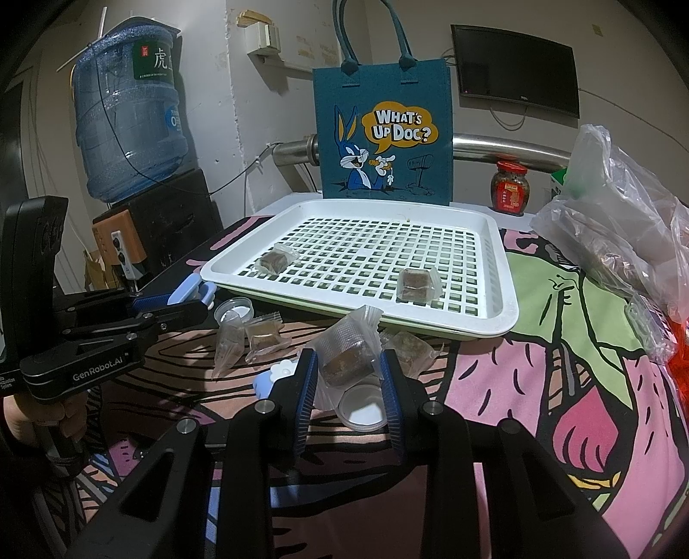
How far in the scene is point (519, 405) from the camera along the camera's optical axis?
0.140 meters

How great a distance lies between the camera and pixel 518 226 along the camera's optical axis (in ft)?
1.284

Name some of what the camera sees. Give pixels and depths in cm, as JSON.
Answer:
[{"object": "jar", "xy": [510, 187], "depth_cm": 40.5}, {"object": "wrapped brown cube", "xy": [347, 359], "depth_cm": 11.8}, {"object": "white slotted tray", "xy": [508, 301], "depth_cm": 17.9}]

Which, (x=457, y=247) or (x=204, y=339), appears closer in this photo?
(x=204, y=339)

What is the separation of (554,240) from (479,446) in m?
0.379

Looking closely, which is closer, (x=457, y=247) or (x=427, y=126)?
(x=457, y=247)

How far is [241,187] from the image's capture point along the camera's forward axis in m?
0.546

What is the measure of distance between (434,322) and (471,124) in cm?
154.7

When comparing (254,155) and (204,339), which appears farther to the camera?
(254,155)

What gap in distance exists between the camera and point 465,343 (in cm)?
19.5

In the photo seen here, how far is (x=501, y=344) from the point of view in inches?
7.42

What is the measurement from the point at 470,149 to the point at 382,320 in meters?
0.466

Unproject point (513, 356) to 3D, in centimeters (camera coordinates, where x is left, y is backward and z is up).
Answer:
(-13.3, -17.5, -5.4)

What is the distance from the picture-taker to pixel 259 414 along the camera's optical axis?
0.072 metres

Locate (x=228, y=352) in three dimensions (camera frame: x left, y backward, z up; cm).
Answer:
(9.6, -19.4, -5.2)

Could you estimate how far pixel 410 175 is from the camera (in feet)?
1.465

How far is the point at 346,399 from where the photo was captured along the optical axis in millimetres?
167

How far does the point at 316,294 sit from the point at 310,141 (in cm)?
48.3
